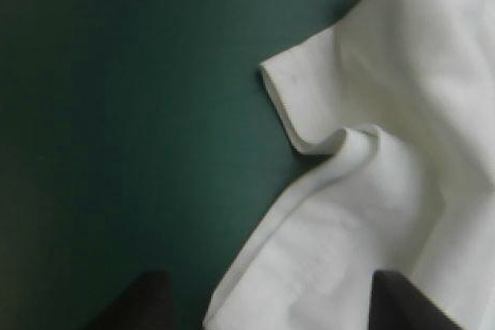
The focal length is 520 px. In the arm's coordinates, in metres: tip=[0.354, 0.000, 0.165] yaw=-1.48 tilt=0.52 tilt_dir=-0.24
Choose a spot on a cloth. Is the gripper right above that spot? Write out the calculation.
Cloth: pixel (457, 96)
Spot straight below the gripper: (236, 279)
Offset right in the image ≈ 0.073 m
Offset up in the image ≈ 0.063 m
Image right, in the arm's axes = (cos(yaw), sin(yaw)) = (cos(-1.48), sin(-1.48)) = (0.091, -0.996)
Image up, in the arm's axes = (-sin(yaw), cos(yaw)) = (0.996, 0.091)
Move = offset right × image right + offset up × image up = 0.073 × (0.091, -0.996) + 0.063 × (0.996, 0.091) = (0.069, -0.067) m
New position = tip + move = (0.354, 0.000) + (0.069, -0.067) = (0.423, -0.067) m
Distance to move = √(0.069² + (-0.067)²) = 0.096 m
Lined up (within 0.02 m)? 0.096 ≥ 0.02, so no
